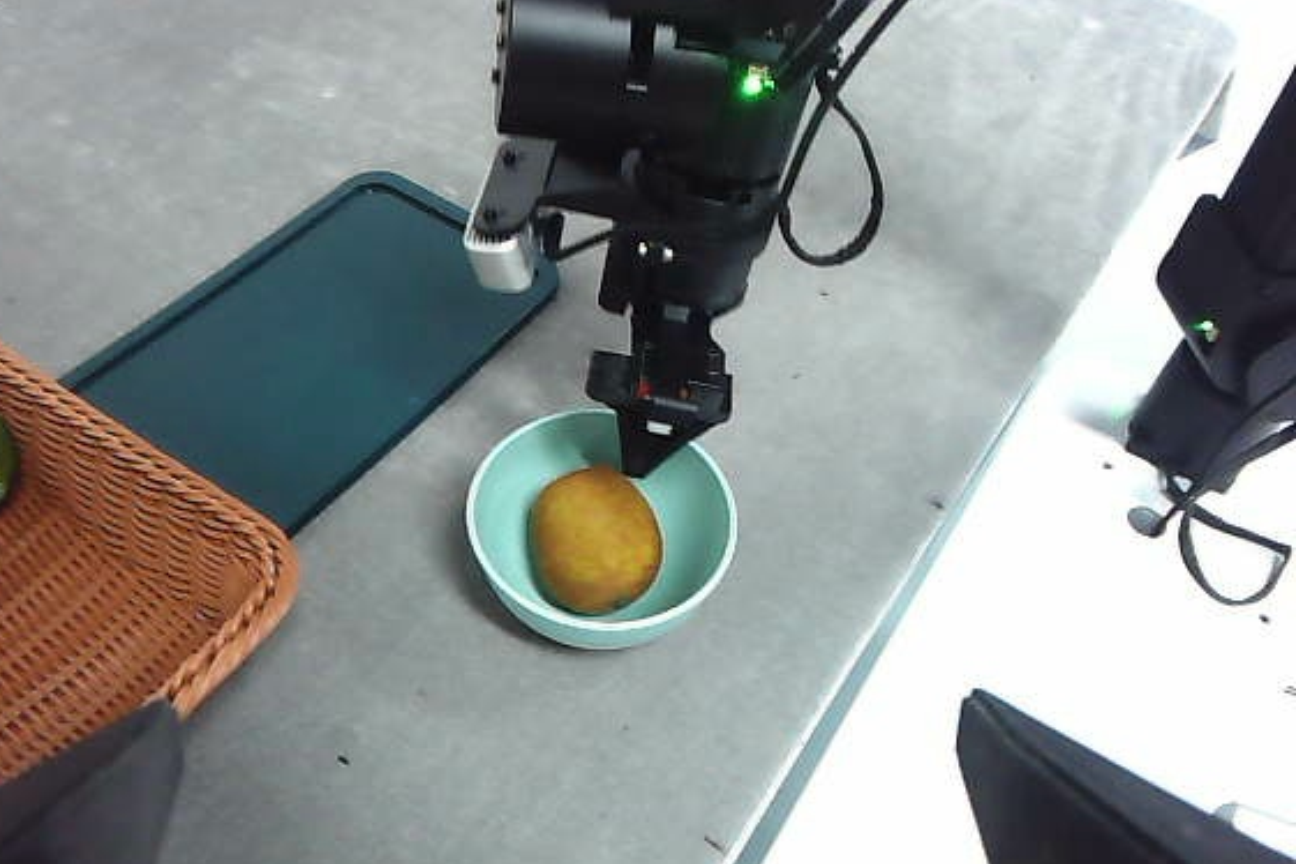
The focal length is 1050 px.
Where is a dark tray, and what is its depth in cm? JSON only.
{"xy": [315, 343], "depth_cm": 59.1}
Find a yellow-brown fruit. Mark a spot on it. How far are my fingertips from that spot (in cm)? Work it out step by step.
Where the fingertips would meet: at (583, 724), depth ≈ 12.3 cm
Yellow-brown fruit: at (594, 537), depth ≈ 47.0 cm
Forward = object depth - fingertip depth = 47.0 - 12.3 = 34.7 cm
Right of the fingertips ≈ 0.8 cm
Down from the fingertips ≈ -0.1 cm
Distance = √(forward² + right² + down²) = √(34.7² + 0.8² + (-0.1)²) = 34.7 cm
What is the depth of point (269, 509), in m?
0.519
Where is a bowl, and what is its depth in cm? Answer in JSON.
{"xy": [698, 590], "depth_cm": 45.5}
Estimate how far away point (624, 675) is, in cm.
47.9
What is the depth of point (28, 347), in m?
0.584
